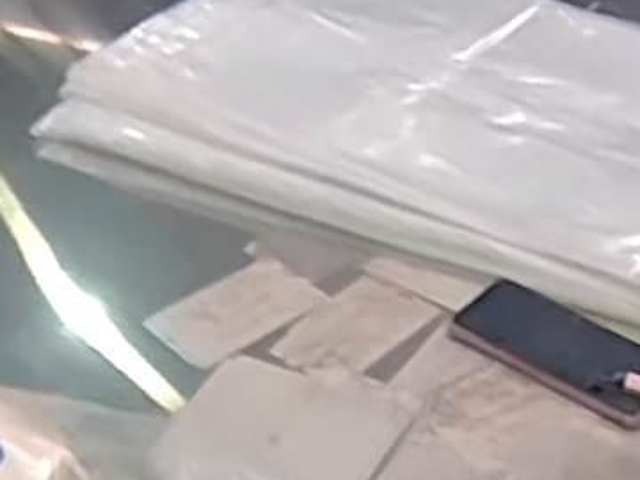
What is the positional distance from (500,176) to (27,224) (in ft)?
1.294

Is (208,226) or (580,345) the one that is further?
(208,226)

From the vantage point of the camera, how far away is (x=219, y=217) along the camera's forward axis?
1101 millimetres

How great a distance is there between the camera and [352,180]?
1.094m

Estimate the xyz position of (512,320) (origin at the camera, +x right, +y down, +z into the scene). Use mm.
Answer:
(145, 61, 975)

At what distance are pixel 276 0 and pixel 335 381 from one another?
0.526 meters

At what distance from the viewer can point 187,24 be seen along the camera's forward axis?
50.71 inches

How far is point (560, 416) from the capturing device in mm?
901

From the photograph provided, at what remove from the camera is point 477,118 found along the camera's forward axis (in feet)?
3.918

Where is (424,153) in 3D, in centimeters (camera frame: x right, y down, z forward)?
(8.9, -7.4, 111.7)

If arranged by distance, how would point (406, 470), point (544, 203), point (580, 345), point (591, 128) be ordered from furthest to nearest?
point (591, 128), point (544, 203), point (580, 345), point (406, 470)

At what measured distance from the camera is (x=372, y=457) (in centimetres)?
86.9

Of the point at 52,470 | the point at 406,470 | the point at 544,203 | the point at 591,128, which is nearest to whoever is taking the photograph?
the point at 52,470

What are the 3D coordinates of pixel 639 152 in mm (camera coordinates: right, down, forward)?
(290, -80, 1166)

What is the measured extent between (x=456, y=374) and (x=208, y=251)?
26.6cm

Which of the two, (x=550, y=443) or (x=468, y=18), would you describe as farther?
(x=468, y=18)

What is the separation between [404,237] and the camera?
105.7 cm

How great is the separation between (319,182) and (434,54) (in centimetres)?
23.2

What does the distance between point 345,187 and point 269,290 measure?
12.3 centimetres

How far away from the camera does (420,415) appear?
90.2cm

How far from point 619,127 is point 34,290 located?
1.788ft

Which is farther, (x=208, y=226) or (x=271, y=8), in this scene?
(x=271, y=8)

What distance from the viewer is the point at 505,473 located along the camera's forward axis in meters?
0.865
